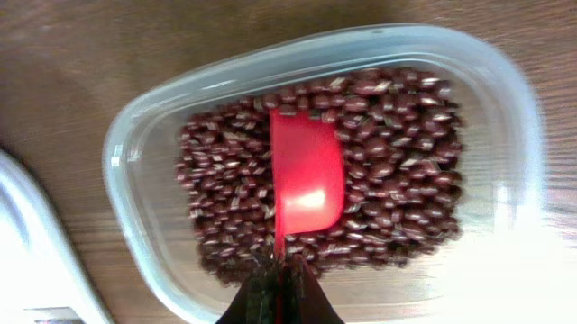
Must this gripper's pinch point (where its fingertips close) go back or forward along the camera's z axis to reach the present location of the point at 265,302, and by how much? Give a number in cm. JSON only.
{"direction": "back", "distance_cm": 3.2}

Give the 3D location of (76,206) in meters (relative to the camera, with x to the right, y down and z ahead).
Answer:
(-0.173, 0.037, 0.239)

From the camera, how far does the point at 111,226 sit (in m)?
0.24

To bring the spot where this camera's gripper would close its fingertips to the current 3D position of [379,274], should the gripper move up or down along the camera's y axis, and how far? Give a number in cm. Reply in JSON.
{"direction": "down", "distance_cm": 4.0}

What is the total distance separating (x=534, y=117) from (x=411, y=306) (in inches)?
5.36

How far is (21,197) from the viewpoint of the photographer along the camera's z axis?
219 mm

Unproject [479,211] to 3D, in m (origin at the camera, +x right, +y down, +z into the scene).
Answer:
(0.111, 0.029, 0.167)

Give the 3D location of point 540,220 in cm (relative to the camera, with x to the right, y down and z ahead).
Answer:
(14.1, 3.3, 16.1)

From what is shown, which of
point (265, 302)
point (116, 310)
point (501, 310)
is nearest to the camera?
point (265, 302)

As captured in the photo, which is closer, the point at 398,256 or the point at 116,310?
the point at 398,256

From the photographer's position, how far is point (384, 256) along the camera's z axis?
138 millimetres

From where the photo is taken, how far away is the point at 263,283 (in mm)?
71

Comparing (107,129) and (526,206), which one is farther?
(107,129)

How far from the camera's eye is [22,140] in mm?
231

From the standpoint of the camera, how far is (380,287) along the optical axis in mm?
197

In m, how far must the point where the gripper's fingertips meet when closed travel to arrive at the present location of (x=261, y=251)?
0.05

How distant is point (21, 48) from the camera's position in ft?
0.67

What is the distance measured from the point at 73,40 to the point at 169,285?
6.84 inches

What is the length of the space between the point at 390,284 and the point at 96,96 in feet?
0.79

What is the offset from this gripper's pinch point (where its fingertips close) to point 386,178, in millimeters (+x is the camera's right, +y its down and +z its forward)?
(44, -27, 33)

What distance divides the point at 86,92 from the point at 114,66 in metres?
0.03

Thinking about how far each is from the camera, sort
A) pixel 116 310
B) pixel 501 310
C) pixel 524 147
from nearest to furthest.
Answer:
pixel 524 147, pixel 501 310, pixel 116 310

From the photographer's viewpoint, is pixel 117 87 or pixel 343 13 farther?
pixel 117 87

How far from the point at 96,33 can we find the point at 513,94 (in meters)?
0.25

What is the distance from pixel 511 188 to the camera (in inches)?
6.27

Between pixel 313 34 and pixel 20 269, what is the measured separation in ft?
0.91

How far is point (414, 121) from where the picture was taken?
0.399 ft
